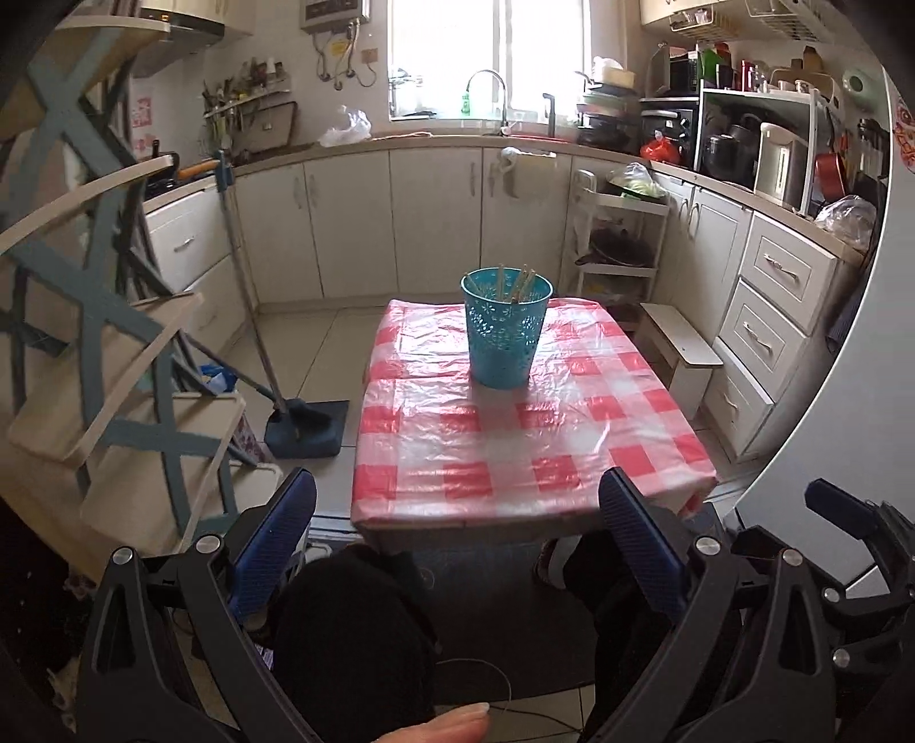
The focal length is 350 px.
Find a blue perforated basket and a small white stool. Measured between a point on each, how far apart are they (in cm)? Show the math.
Blue perforated basket: at (505, 332), depth ≈ 48.8 cm
Small white stool: at (683, 349), depth ≈ 94.3 cm
Gap in the image plane ≈ 64.8 cm
Depth gap = 94.3 − 48.8 = 45.5 cm
Straight-line distance = √(gap in the image plane² + depth gap²) = √(64.8² + 45.5²) = 79.2 cm
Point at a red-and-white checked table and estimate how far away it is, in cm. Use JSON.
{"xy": [514, 452], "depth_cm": 45.6}
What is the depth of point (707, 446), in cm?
93.9
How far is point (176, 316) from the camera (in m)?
0.31
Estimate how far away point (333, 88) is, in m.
1.35
